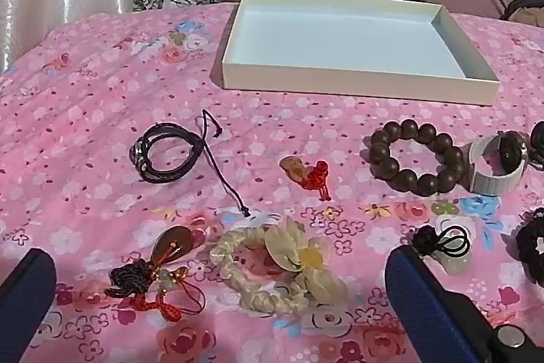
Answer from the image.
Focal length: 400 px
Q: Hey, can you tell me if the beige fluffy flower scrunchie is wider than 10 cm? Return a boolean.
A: false
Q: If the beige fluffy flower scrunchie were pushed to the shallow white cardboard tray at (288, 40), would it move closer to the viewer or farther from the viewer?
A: farther
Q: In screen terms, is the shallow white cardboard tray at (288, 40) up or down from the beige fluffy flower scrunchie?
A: up
